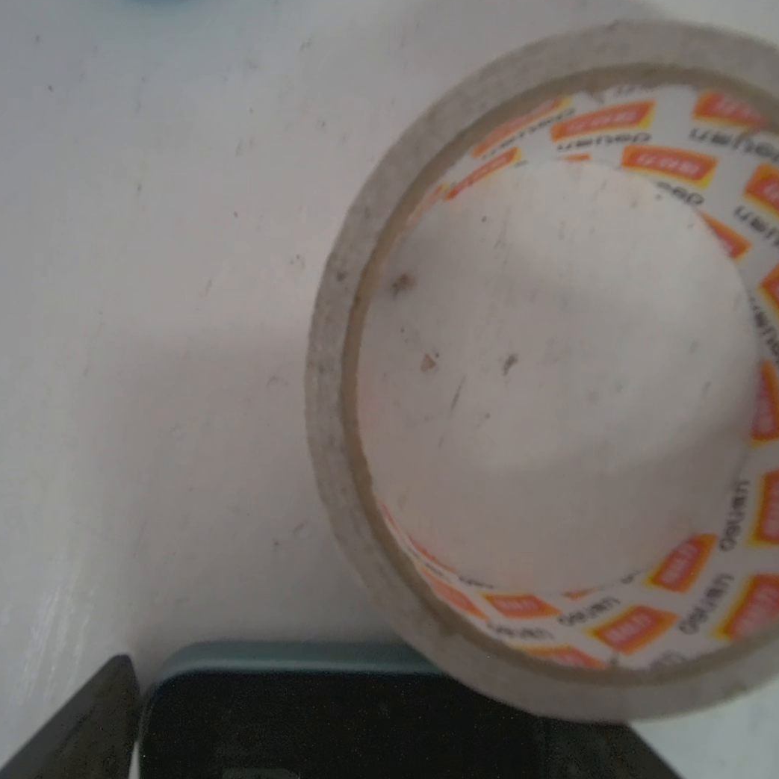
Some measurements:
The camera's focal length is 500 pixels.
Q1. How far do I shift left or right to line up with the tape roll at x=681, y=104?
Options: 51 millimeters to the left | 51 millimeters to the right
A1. 51 millimeters to the right

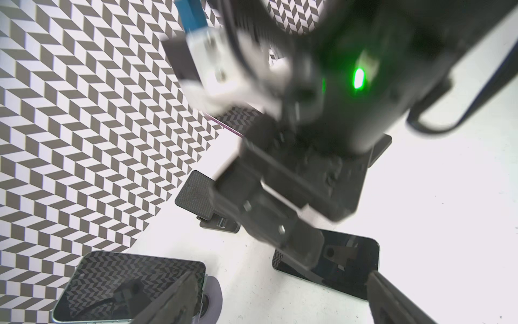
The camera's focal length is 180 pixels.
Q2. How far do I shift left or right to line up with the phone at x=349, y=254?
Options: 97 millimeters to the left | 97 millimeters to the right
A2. 97 millimeters to the right

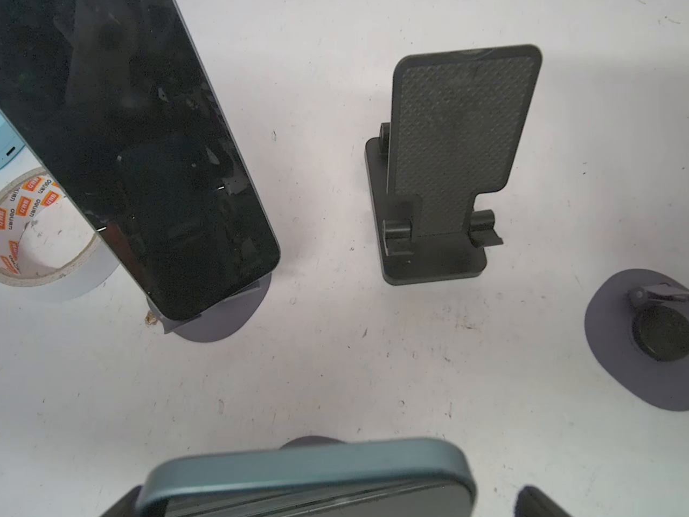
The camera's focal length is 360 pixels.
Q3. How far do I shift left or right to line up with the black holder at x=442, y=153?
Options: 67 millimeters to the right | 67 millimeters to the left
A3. 67 millimeters to the right

